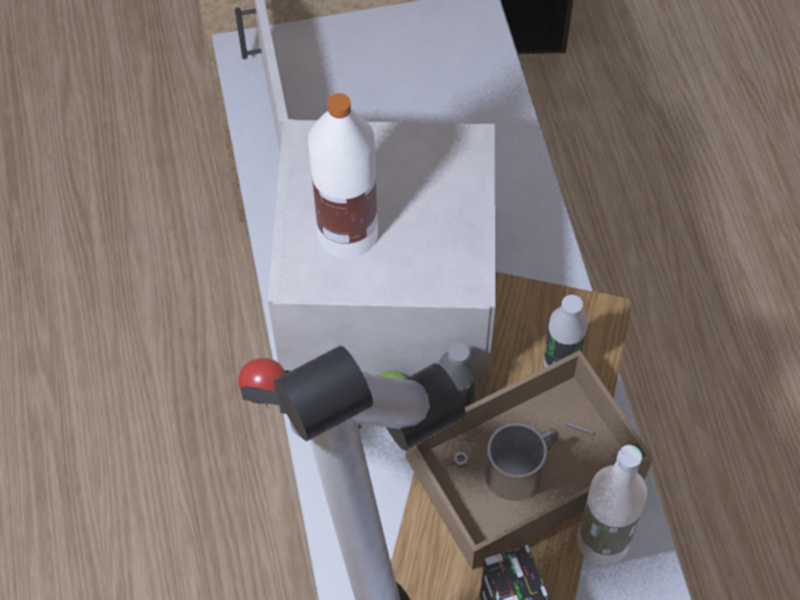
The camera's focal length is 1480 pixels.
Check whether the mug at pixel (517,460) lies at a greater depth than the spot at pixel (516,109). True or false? false
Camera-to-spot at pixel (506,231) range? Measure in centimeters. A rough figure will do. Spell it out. two hundred forty-three centimetres
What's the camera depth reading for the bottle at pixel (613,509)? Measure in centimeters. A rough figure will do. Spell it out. one hundred ninety-eight centimetres
